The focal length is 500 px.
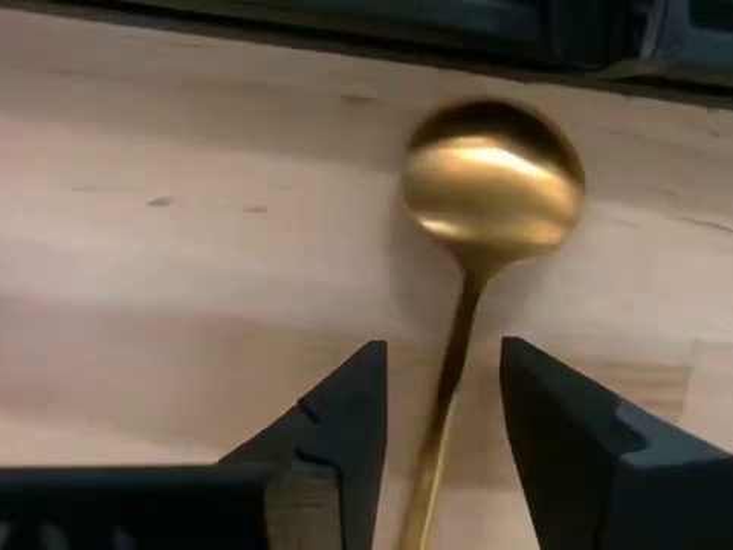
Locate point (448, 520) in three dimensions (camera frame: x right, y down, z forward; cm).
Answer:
(2.0, 6.0, 11.9)

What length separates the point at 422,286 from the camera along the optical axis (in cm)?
11.8

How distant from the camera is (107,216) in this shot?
124mm

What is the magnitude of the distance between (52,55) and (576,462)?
5.65 inches

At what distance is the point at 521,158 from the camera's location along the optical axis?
4.25 inches

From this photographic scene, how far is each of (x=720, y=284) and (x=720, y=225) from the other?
14 millimetres

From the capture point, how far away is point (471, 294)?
4.57 inches

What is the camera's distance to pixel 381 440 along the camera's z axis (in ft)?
0.290

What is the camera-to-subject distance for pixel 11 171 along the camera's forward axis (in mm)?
126

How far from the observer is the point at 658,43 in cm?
8.7

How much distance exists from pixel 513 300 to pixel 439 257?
0.067 feet

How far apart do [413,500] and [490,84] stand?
101mm

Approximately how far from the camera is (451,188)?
11.1cm

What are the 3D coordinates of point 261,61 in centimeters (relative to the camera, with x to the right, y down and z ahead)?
(-2.5, -5.1, 11.9)

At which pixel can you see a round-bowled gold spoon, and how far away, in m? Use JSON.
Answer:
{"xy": [494, 173], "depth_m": 0.108}
